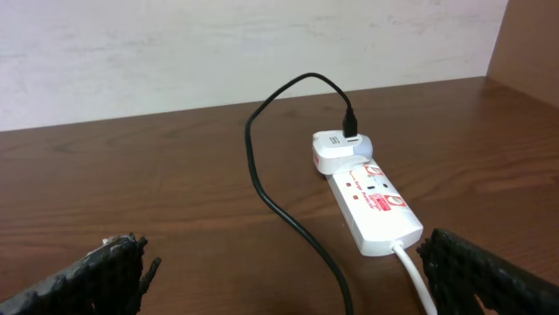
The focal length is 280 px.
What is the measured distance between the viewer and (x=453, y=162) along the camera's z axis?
37.5 centimetres

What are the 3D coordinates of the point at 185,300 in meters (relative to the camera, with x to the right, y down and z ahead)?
(-0.079, 0.125, 0.244)

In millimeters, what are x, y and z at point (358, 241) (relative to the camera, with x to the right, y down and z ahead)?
(78, 82, 271)

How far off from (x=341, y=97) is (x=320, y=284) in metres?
0.416

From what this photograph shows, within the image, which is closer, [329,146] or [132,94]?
[329,146]

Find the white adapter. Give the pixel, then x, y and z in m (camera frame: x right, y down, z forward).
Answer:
(336, 149), at (0.069, -0.008, 0.329)

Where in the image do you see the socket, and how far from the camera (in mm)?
(376, 206), 286 mm

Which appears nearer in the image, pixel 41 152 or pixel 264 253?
pixel 264 253

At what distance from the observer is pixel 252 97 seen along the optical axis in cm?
60.8

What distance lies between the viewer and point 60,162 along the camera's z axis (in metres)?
0.455

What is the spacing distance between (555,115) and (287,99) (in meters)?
0.452

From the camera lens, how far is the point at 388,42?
22.77 inches

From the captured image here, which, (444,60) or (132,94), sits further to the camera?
(444,60)

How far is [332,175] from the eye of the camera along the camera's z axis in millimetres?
338

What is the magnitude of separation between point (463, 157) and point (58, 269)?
0.498 meters

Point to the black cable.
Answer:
[255, 178]

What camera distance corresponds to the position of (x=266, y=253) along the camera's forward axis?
27.8 cm

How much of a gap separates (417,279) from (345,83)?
1.527ft

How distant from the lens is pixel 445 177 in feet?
1.159

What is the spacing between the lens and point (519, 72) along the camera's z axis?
21.59 inches
